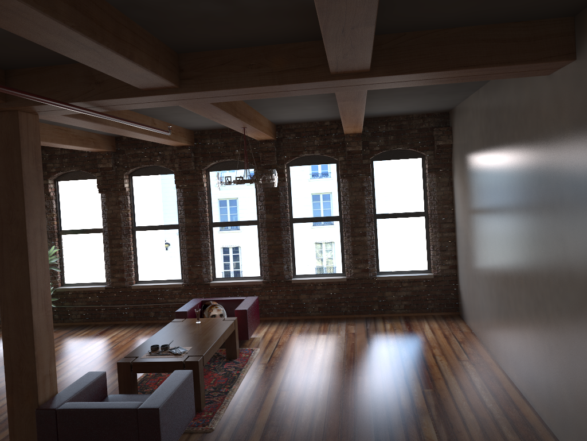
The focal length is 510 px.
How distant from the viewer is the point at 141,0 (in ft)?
9.29

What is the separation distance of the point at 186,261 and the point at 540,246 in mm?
6223

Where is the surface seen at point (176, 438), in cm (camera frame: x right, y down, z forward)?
(-101, 209, 441)

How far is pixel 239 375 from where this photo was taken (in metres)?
6.26

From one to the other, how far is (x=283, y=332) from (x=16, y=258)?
4653mm

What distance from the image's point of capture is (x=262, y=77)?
12.7 feet

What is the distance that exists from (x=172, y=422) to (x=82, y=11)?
3.37 meters

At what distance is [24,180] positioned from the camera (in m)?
4.31

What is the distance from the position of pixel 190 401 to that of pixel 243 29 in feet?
11.2

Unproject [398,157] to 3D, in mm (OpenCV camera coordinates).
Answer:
(1801, -677, 8744)

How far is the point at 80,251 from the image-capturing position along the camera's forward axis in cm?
951

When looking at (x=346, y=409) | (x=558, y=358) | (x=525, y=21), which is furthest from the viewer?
(x=346, y=409)

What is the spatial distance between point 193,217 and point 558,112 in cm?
645

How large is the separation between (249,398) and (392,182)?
15.1 feet

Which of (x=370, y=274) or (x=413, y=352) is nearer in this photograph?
(x=413, y=352)

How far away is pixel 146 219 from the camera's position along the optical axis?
936 centimetres

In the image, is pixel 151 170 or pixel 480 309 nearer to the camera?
pixel 480 309

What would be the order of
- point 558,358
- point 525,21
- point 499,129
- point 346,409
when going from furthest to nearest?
point 499,129
point 346,409
point 558,358
point 525,21

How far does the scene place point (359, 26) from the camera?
105 inches

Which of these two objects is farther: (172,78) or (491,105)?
(491,105)

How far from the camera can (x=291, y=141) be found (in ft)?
28.7

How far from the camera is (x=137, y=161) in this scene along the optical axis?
9.11m

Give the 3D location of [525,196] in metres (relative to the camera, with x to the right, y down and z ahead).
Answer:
(2.22, -0.01, 4.86)
